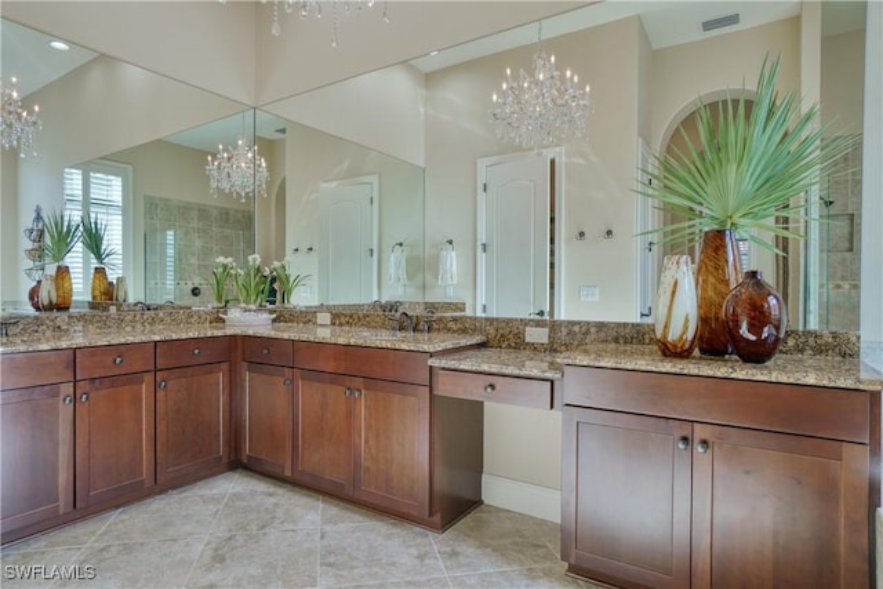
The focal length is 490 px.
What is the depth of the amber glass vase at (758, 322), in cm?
162.1
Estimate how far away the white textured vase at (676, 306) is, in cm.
177.4
